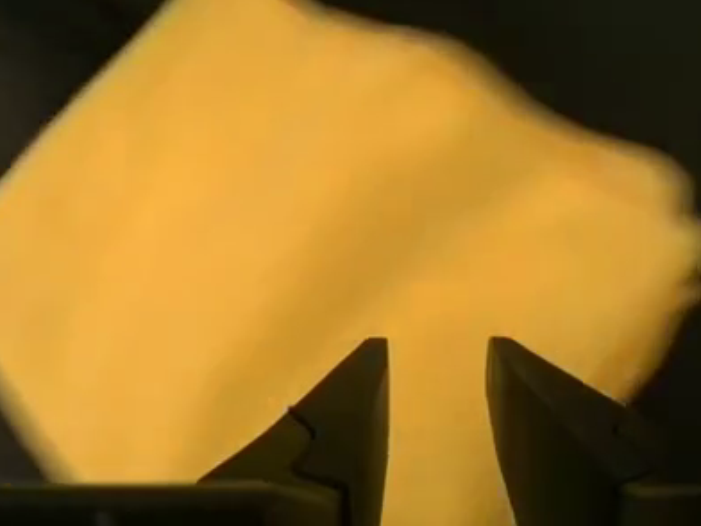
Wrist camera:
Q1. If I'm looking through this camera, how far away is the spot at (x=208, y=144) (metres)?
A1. 0.182 metres

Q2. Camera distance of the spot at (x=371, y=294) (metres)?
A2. 0.151 metres

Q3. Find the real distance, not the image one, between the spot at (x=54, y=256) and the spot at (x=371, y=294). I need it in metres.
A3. 0.109 metres

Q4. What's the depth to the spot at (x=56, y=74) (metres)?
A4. 0.243 metres

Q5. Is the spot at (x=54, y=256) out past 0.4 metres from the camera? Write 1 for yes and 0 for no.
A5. 0

